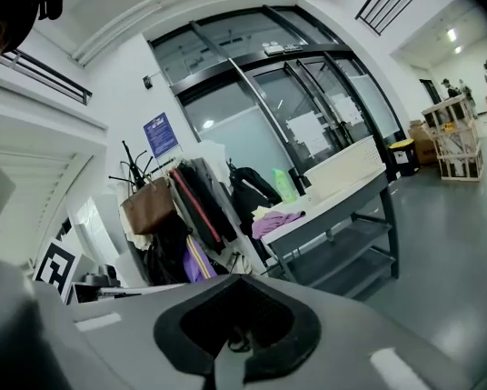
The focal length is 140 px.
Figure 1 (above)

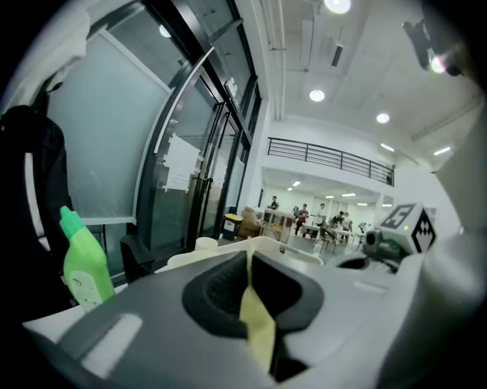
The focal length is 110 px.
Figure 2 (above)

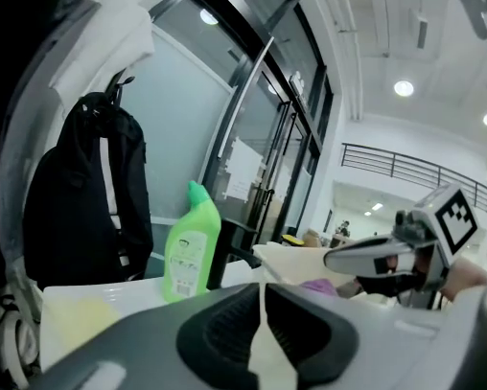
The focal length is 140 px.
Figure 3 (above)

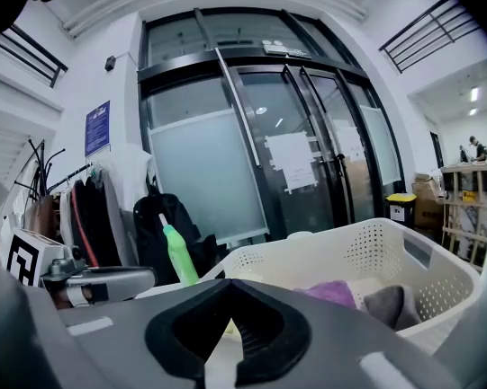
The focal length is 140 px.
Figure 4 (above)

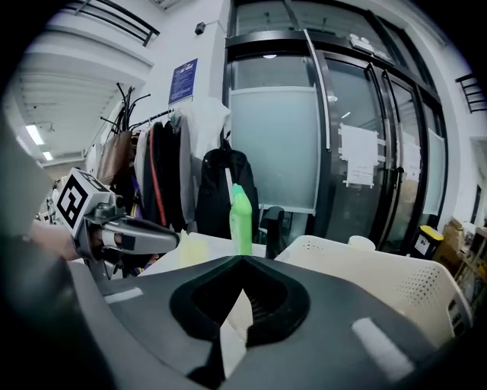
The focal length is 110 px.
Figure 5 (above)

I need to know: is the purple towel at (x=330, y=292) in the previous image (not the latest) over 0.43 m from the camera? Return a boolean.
false
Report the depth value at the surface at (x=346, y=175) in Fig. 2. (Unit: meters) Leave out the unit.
3.69
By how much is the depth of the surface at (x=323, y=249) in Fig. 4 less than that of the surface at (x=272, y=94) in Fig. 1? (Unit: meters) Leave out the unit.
1.41
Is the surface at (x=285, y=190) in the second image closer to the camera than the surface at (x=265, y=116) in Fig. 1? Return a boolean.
false
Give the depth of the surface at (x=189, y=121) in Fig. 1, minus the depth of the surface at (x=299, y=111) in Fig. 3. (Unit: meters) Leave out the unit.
-0.37
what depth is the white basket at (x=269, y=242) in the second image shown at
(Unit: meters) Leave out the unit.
0.44
